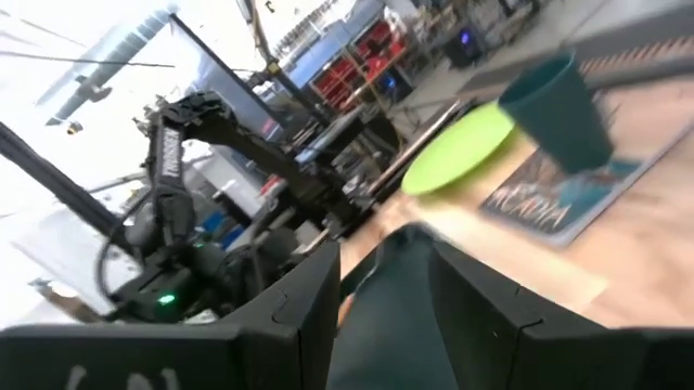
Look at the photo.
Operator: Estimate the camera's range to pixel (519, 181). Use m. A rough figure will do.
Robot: 0.44
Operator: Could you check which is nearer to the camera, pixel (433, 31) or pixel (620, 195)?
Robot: pixel (620, 195)
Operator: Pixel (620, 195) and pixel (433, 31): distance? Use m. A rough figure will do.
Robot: 5.09
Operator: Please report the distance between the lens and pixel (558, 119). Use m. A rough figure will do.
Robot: 0.34
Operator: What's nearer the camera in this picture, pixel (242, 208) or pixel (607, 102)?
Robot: pixel (607, 102)
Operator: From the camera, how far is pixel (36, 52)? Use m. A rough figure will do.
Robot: 3.10
